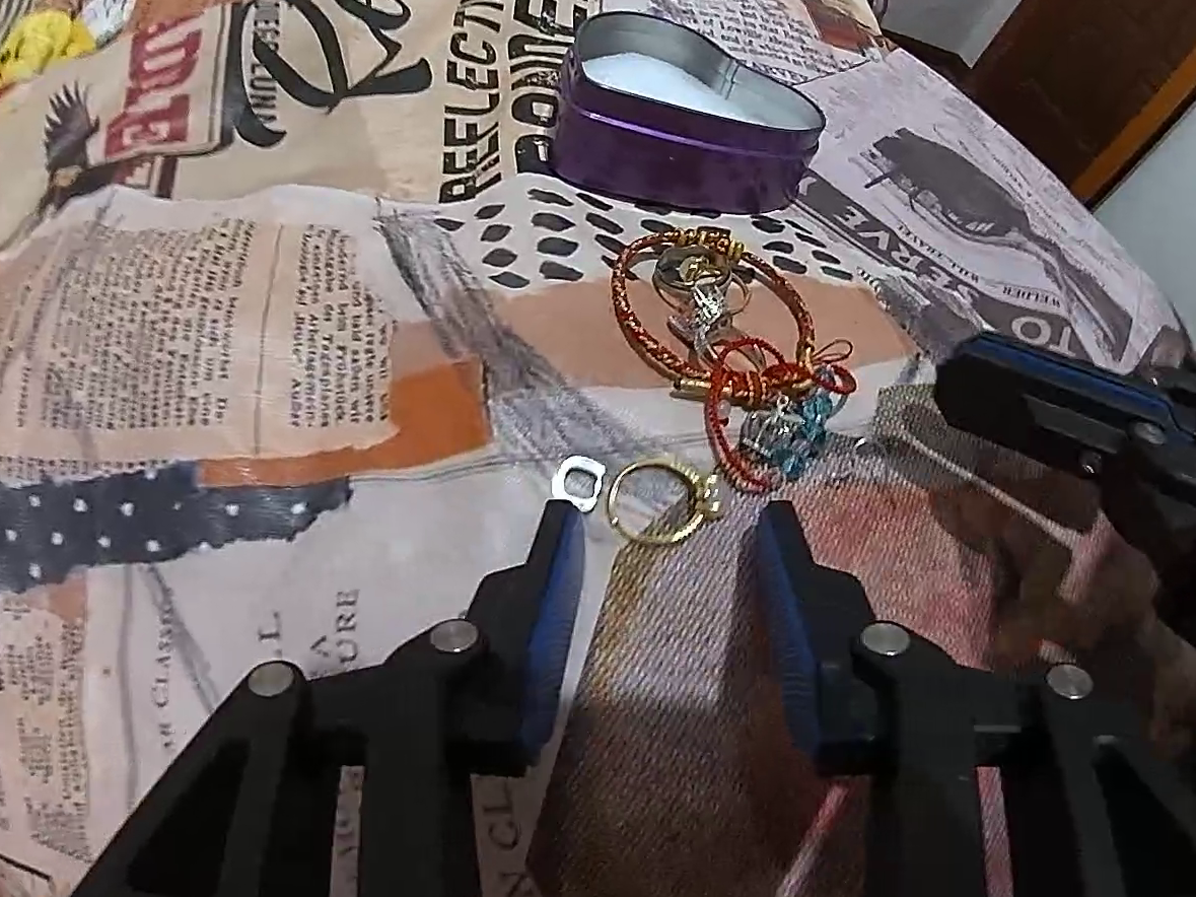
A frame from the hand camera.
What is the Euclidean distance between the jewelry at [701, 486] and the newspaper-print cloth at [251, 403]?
11.0 cm.
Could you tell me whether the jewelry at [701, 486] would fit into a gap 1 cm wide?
No.
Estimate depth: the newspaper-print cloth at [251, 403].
12.6 cm.
